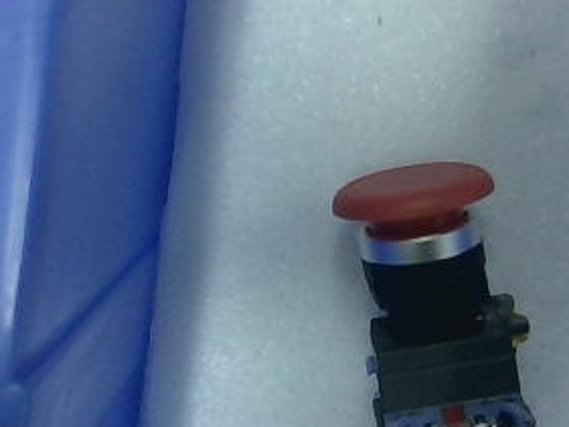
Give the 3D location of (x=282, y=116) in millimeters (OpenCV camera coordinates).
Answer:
(-1, -26, 247)

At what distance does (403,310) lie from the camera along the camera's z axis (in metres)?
0.227

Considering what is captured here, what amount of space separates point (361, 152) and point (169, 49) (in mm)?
57

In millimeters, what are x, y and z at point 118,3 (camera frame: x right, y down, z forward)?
(-32, -41, 181)

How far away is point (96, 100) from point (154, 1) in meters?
0.046

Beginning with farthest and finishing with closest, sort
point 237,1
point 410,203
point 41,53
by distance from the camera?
point 237,1
point 410,203
point 41,53

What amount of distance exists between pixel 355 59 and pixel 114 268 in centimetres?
8.4

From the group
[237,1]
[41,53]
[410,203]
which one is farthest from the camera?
[237,1]

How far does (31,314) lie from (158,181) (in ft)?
0.296

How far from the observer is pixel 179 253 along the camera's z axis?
0.828ft

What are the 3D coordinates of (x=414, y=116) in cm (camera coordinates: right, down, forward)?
(3.4, -2.5, 24.6)

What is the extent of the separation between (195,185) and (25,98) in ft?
0.358

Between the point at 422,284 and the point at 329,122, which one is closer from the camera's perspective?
the point at 422,284

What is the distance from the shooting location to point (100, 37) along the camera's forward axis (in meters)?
0.173

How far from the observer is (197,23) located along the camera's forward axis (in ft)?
0.805

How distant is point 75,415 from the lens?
0.193 m

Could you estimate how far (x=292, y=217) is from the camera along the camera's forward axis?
250 millimetres

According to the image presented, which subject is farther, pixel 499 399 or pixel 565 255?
pixel 565 255

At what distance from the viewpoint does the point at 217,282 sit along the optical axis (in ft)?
0.830

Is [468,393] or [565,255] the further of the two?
[565,255]

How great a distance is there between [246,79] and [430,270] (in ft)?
0.229

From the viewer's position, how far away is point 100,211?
0.628 feet

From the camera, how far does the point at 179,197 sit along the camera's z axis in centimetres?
25.1
